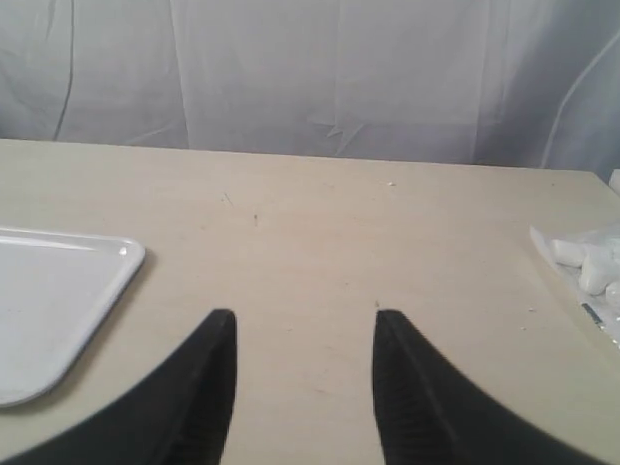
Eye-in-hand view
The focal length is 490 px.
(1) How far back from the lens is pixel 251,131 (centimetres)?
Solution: 78.1 centimetres
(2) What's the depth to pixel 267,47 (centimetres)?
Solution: 70.5 centimetres
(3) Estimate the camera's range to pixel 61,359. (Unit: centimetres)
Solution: 34.9 centimetres
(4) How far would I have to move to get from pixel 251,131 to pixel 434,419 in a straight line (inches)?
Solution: 29.1 inches
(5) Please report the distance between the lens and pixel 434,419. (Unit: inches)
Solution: 3.0 inches
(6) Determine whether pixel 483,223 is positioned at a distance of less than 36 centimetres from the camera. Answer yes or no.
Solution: no
